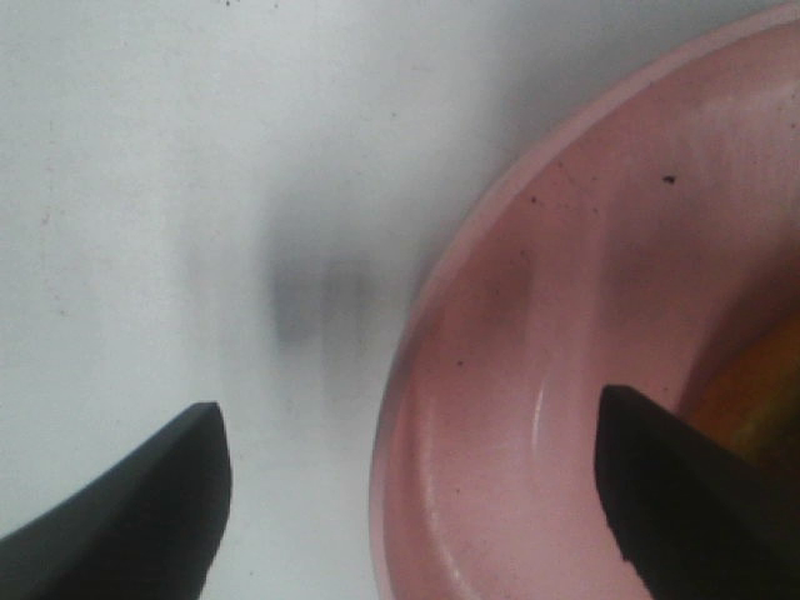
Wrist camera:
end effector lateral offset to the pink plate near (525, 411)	3.3 cm right
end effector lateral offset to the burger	8.4 cm right
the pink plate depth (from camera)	16.0 cm
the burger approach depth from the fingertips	2.4 cm
